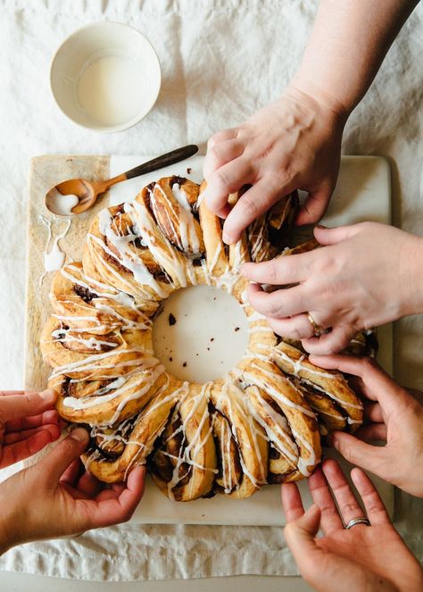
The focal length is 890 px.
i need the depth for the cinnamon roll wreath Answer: 82.0cm
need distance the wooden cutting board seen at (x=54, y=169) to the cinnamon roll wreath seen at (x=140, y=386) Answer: 24.5cm
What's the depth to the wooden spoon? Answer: 88.7cm
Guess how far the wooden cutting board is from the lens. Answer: 90.2cm
